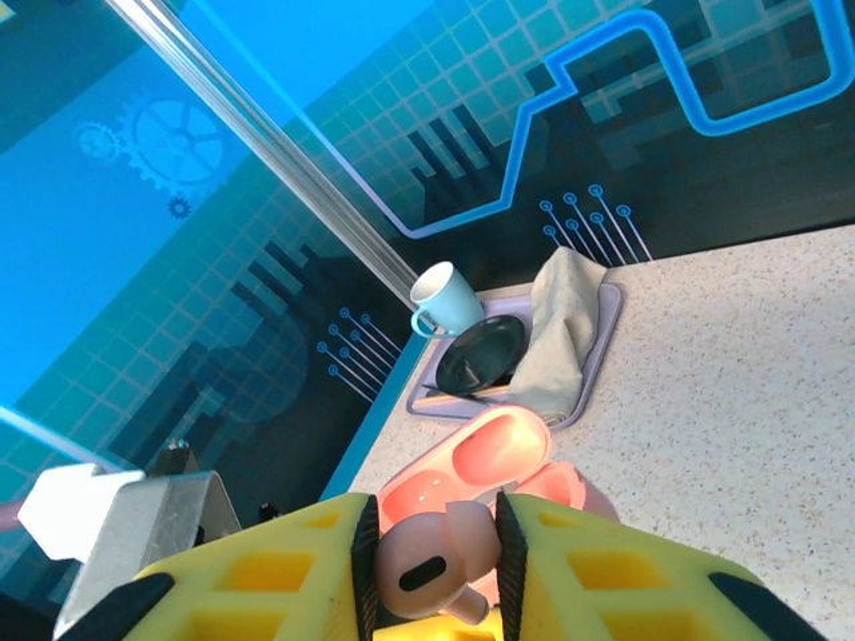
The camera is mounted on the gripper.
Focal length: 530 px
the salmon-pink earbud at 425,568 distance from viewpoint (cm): 8
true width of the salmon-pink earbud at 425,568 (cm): 2
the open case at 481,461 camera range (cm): 15
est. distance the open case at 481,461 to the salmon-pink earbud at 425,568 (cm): 7
